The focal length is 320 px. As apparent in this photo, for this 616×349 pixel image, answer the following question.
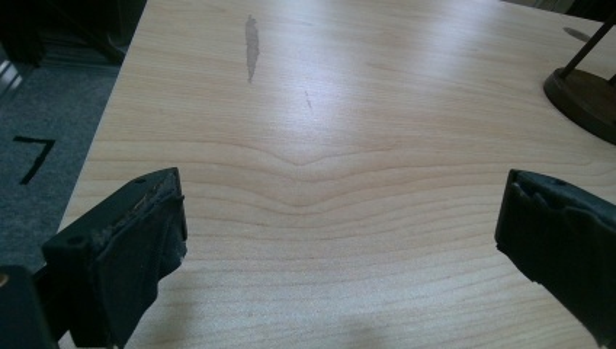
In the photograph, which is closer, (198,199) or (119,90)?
(198,199)

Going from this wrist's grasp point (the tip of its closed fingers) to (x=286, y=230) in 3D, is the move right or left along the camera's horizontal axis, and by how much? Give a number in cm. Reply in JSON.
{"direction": "left", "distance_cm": 1.9}

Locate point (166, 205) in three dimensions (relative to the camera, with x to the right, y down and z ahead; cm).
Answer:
(-3.5, 0.8, 7.8)

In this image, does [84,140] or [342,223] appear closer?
[342,223]

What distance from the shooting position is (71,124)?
3.408 ft

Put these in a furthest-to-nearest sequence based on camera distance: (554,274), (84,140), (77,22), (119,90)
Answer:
1. (77,22)
2. (84,140)
3. (119,90)
4. (554,274)

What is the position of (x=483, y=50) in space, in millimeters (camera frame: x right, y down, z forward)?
(181, -129, 324)

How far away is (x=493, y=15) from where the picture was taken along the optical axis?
420 millimetres

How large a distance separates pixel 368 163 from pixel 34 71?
1478mm

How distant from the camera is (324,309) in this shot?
11.5cm

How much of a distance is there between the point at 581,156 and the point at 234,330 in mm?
264

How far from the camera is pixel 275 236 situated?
0.13 metres

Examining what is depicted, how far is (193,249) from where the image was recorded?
0.390 ft

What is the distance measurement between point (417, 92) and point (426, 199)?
0.10m

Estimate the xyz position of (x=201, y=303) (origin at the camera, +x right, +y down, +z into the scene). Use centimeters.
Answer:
(-3.6, 4.4, 10.7)

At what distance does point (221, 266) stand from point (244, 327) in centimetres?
2.3

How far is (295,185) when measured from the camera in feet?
0.49

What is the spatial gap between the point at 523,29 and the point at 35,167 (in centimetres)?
119.6

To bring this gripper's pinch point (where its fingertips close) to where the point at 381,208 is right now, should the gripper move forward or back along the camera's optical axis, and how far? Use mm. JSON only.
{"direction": "forward", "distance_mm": 41}

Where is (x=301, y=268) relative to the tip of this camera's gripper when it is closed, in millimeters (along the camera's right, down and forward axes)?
(-12, 35, 12)

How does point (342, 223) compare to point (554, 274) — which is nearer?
point (554, 274)

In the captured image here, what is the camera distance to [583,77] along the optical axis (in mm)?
299

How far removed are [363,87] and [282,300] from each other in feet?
0.52

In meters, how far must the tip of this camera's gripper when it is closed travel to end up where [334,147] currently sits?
0.07

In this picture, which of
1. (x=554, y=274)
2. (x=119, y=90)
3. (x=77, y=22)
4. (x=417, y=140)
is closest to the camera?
(x=554, y=274)

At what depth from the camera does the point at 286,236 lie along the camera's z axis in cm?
13.1

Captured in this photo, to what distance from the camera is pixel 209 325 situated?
103 mm
